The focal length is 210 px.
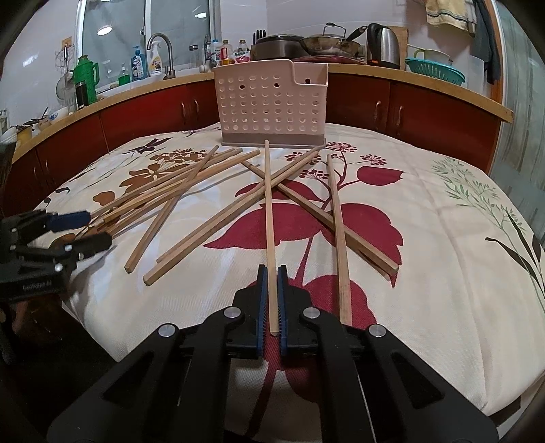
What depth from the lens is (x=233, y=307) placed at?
82mm

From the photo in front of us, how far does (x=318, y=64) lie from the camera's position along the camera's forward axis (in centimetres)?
27.9

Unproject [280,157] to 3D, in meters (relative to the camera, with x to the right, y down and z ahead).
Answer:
(0.010, -0.091, 0.298)

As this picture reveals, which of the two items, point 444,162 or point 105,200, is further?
point 444,162

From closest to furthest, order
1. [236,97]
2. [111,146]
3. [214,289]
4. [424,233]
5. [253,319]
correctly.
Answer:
1. [253,319]
2. [214,289]
3. [424,233]
4. [236,97]
5. [111,146]

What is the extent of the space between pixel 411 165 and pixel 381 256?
0.24 meters

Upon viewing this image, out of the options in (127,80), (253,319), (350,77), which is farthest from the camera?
(127,80)

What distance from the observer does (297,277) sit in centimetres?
13.3

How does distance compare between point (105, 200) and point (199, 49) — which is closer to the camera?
point (105, 200)

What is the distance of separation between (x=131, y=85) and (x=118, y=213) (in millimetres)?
1345

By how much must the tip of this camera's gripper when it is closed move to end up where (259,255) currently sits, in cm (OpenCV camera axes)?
(-1.1, -1.1, 2.1)

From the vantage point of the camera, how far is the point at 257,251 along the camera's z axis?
0.501 feet

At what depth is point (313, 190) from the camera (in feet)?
0.72

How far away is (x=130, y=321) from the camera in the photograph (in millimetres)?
102

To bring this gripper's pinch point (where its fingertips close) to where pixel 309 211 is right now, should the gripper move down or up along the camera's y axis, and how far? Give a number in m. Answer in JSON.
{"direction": "up", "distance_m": 0.044}

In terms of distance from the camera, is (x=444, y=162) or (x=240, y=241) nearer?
(x=240, y=241)

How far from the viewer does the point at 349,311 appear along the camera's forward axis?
9.9cm

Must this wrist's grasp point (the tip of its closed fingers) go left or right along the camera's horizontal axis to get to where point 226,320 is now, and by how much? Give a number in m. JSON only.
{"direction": "left", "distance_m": 0.020}

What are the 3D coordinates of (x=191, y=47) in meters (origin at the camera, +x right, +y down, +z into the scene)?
(-0.598, -1.262, 1.061)

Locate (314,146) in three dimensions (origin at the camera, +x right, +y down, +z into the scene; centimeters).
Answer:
(6.7, -12.0, 32.4)

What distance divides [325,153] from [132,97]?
81.2 centimetres

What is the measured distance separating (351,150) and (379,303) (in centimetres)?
27.7

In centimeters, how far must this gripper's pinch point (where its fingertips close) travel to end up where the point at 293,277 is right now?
1.3

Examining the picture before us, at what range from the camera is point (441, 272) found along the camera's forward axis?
0.12m

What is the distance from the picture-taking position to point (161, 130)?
763mm

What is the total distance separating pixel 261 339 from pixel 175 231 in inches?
5.37

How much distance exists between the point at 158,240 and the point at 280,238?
0.11 metres
